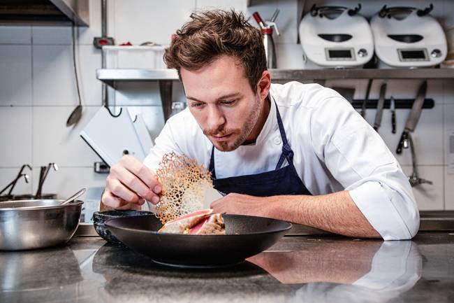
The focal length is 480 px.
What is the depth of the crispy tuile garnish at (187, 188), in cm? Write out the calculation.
Opposite edges: (172, 151), (172, 219)
Physical size across the view ≈ 16.6 cm
Size in the image = 219 − 151 = 68 px
Depth = focal length × physical size / size in the image = 480 × 16.6 / 68 = 117.2 cm
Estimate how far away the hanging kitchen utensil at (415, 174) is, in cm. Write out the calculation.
Opposite edges: (408, 133), (431, 184)
Physical size across the view ≈ 34.1 cm
Size in the image = √((431 − 408)² + (184 − 133)²) = 56 px
Depth = focal length × physical size / size in the image = 480 × 34.1 / 56 = 292.3 cm
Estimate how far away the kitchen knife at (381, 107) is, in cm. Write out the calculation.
Opposite edges: (384, 82), (376, 130)
Physical size across the view ≈ 29.3 cm
Size in the image = √((384 − 376)² + (130 − 82)²) = 49 px
Depth = focal length × physical size / size in the image = 480 × 29.3 / 49 = 287.0 cm
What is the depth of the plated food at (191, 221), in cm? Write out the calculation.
Opposite edges: (158, 230), (225, 230)
Physical size across the view ≈ 13.4 cm
Size in the image = 225 − 158 = 67 px
Depth = focal length × physical size / size in the image = 480 × 13.4 / 67 = 96.0 cm
